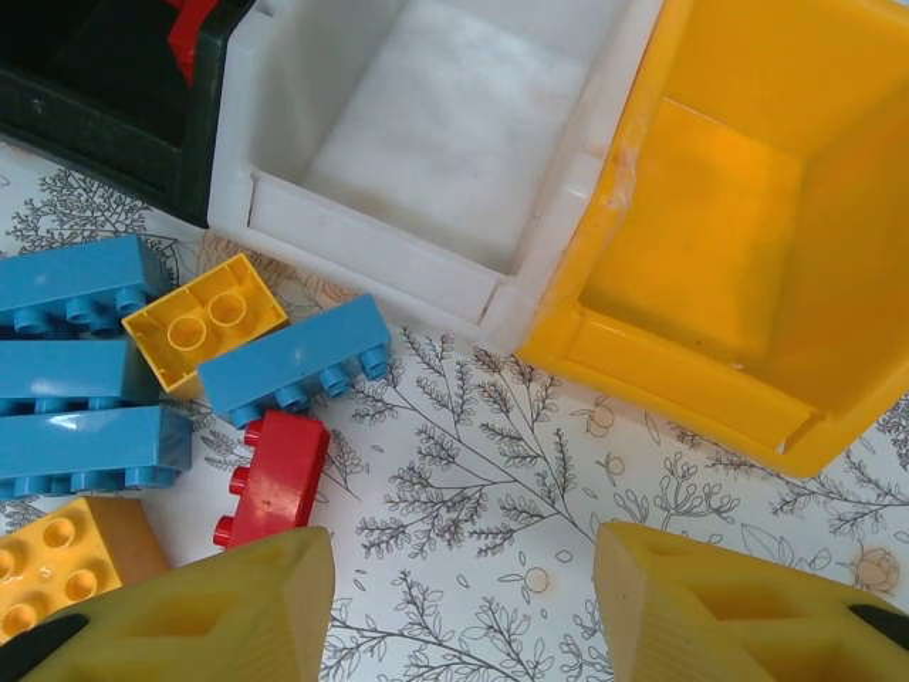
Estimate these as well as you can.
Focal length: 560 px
### In a horizontally flipped, selfie-style version of this photo, is the long blue brick seen at 314,355 on the right or left?
Right.

### Which would survive longer if the image were gradually cropped from the right: the orange-yellow brick seen at 93,547 or the long blue brick seen at 314,355?
The orange-yellow brick.

### When the red block seen at 276,489 is dragged toward the photo's centre, which side of it trails, right or left?
Left.

### If the camera image were flipped horizontally, on which side of the orange-yellow brick seen at 93,547 would the red block seen at 276,489 appear, right or left?
Left.

